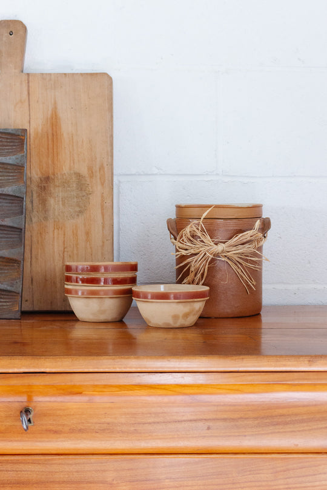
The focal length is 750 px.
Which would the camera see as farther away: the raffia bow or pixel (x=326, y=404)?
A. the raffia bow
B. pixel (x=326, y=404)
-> A.
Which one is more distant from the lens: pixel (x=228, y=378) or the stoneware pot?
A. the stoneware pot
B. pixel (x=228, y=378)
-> A.
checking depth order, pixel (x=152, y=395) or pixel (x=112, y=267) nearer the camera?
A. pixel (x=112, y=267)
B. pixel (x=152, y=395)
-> B.
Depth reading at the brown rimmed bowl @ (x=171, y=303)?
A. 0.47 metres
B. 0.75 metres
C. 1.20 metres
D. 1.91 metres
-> C.
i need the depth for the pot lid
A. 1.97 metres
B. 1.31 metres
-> B.
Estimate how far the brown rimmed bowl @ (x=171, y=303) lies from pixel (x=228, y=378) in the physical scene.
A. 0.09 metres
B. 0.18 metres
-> B.
